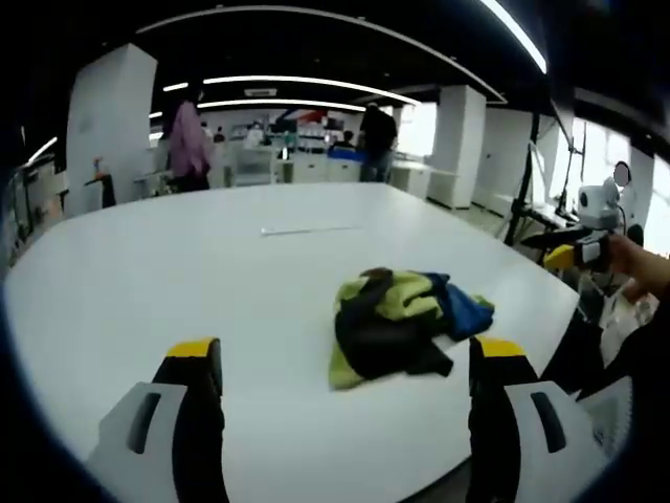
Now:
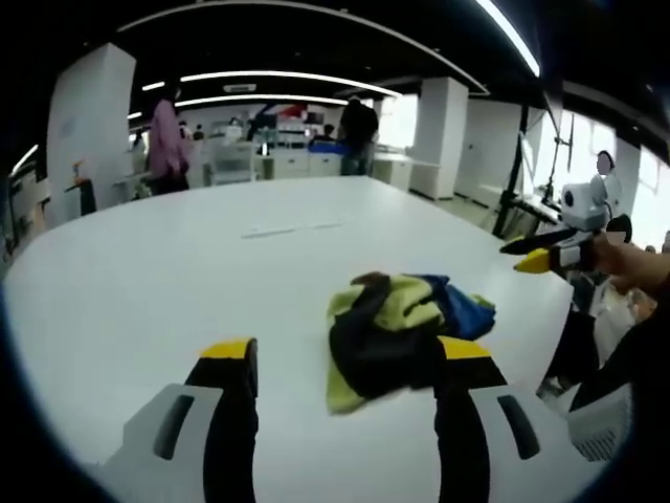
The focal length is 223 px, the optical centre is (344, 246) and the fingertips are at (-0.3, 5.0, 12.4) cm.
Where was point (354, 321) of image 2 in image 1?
[358, 308]
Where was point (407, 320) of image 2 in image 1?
[406, 310]
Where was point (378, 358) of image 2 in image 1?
[378, 343]
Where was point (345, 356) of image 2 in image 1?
[349, 339]
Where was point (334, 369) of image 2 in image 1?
[337, 350]
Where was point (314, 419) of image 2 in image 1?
[316, 394]
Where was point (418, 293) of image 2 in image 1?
[418, 288]
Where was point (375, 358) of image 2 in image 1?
[375, 343]
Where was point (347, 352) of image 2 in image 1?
[350, 336]
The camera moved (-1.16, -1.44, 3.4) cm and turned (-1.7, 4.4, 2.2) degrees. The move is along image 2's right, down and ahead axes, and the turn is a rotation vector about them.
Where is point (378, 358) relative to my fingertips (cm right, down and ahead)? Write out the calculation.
Match in image 1: (378, 343)
Lens distortion: too large to triangulate
Depth by eye ≈ 19.1 cm
Right of the camera ≈ 3.2 cm
Down from the camera ≈ 10.7 cm
From the fingertips = (right, down, depth) - fingertips = (3.2, 10.7, 19.1) - (-0.3, 5.0, 12.4) = (3.5, 5.7, 6.7) cm
Would the fingertips close on that exact spot? no
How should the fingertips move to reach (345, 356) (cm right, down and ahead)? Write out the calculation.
Match in image 1: (349, 339)
Lens distortion: too large to triangulate
Depth by eye ≈ 18.6 cm
Right of the camera ≈ 0.1 cm
Down from the camera ≈ 10.1 cm
From the fingertips = (right, down, depth) - fingertips = (0.1, 10.1, 18.6) - (-0.3, 5.0, 12.4) = (0.4, 5.1, 6.2) cm
Would the fingertips close on that exact spot? no
